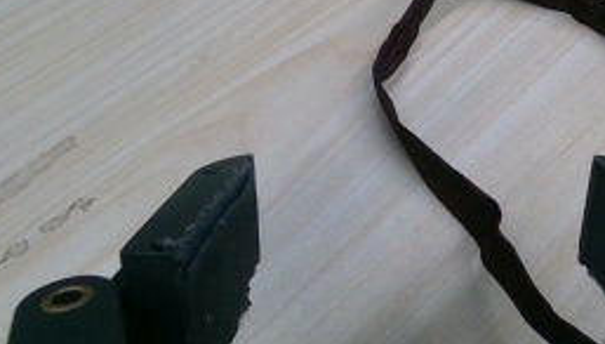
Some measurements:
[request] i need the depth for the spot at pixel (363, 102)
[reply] Approximately 0.179 metres.
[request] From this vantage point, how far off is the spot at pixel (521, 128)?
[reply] Approximately 0.163 metres.
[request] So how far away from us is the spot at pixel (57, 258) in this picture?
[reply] Approximately 0.172 metres.
